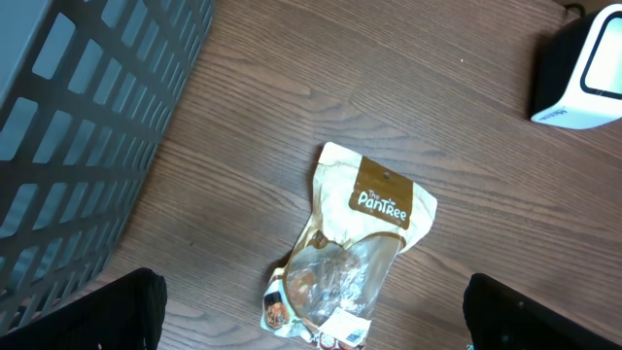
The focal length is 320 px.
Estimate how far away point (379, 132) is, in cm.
38.7
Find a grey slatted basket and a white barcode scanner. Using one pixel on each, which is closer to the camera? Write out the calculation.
Grey slatted basket: at (98, 54), depth ~ 16.1 cm
White barcode scanner: at (577, 96), depth ~ 35.5 cm
Compare the depths: 16.1 < 35.5
Closer to the camera: grey slatted basket
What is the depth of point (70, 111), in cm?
15.6
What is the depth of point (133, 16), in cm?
18.0
